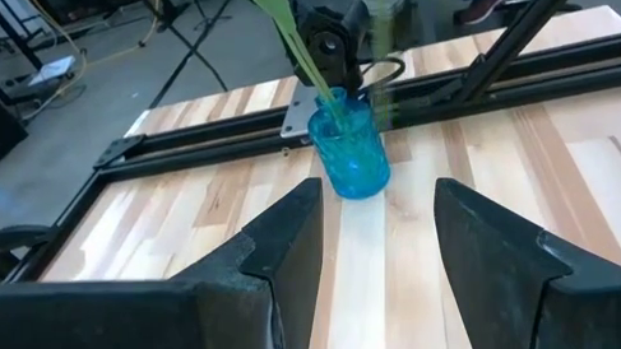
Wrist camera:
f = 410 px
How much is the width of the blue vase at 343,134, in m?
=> 0.061 metres.
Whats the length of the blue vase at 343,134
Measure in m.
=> 0.101 metres.
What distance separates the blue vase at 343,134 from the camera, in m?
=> 0.391 metres.
